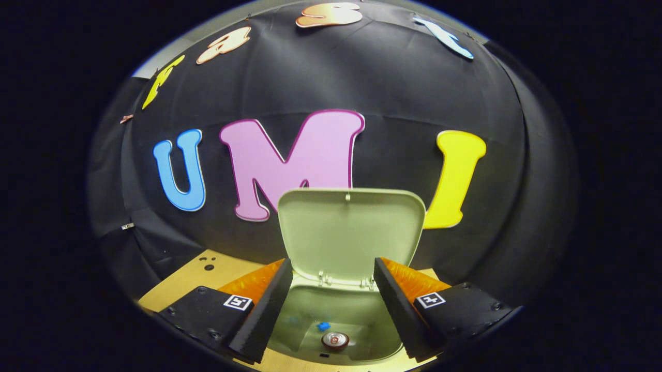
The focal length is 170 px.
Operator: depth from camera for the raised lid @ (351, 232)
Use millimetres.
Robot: 205 millimetres
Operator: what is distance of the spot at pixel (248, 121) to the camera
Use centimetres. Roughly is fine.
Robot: 31 centimetres
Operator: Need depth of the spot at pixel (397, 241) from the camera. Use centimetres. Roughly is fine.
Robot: 20 centimetres
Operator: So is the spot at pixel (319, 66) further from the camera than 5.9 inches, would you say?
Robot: yes
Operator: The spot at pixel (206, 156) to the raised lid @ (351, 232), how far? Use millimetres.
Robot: 434 millimetres
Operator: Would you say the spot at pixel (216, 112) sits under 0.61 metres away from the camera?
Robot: yes
